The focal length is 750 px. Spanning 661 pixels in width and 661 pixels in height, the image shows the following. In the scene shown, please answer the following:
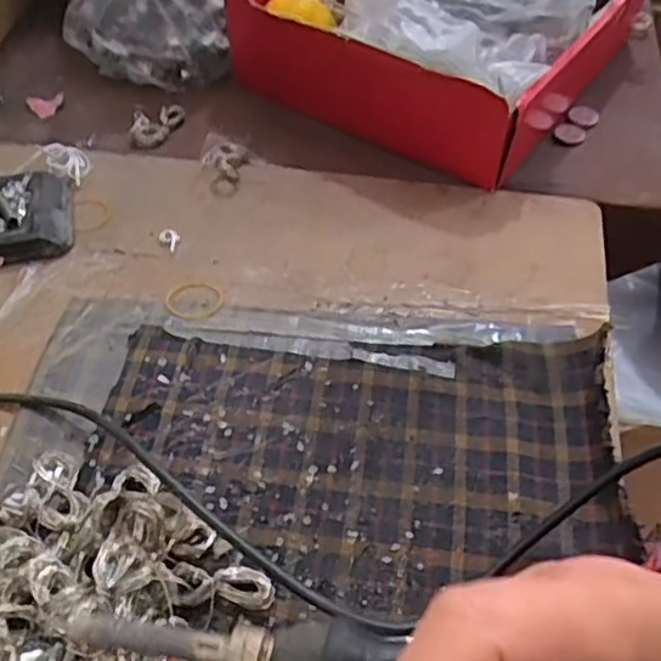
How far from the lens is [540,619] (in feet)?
0.525

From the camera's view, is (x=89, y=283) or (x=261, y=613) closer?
(x=261, y=613)

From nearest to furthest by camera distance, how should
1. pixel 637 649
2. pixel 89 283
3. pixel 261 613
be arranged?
pixel 637 649, pixel 261 613, pixel 89 283

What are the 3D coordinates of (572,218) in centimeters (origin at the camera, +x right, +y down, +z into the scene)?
(14.7, -6.7, 45.7)

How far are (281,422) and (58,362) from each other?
120 mm

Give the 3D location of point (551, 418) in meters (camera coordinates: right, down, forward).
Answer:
(0.107, 0.043, 0.359)

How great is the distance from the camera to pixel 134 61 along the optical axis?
21.08 inches

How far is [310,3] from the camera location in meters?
0.496

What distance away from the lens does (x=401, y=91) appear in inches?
17.42

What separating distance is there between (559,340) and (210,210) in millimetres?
218

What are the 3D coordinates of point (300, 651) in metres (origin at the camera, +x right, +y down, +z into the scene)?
(-0.007, 0.076, 0.172)

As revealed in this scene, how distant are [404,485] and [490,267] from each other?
15.1 cm

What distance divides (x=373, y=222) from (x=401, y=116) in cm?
6.8

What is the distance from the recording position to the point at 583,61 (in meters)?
0.508

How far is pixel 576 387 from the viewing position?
1.205ft

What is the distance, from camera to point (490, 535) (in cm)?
32.0

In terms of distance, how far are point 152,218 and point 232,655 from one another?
32.3 centimetres

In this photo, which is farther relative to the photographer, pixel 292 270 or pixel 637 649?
pixel 292 270

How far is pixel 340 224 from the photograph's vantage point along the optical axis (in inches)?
17.59

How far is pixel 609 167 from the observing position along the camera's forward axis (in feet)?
1.553

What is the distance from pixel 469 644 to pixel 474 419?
0.211 m

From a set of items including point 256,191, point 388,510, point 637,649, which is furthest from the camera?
point 256,191

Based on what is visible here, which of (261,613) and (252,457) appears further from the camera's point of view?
(252,457)
